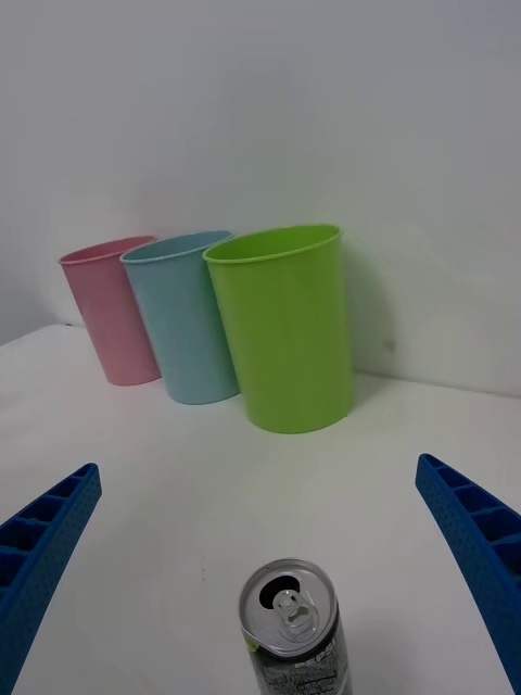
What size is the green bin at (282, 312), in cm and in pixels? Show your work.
True span: about 26.7 cm
Edges: (270, 230), (294, 432)
Span in pixels = sqrt((294 - 270)^2 + (432 - 230)^2) = 203 px
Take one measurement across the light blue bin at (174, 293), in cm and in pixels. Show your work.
True span: about 26.2 cm
Edges: (176, 237), (182, 402)
Span in pixels = sqrt((182 - 176)^2 + (402 - 237)^2) = 165 px
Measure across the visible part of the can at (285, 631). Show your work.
True span: about 4.8 cm
Edges: (246, 639), (340, 622)
Span in pixels = sqrt((340 - 246)^2 + (639 - 622)^2) = 96 px
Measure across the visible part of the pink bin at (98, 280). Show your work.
True span: about 25.5 cm
Edges: (107, 243), (112, 383)
Span in pixels = sqrt((112 - 107)^2 + (383 - 243)^2) = 140 px
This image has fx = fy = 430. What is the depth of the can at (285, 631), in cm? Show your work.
Depth = focal length * true span / span in pixels = 430 * 4.8 / 96 = 21.5 cm
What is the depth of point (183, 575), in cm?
36.9
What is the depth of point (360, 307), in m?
0.583
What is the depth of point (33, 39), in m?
0.716
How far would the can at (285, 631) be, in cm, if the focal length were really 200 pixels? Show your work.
Depth = focal length * true span / span in pixels = 200 * 4.8 / 96 = 10.0 cm
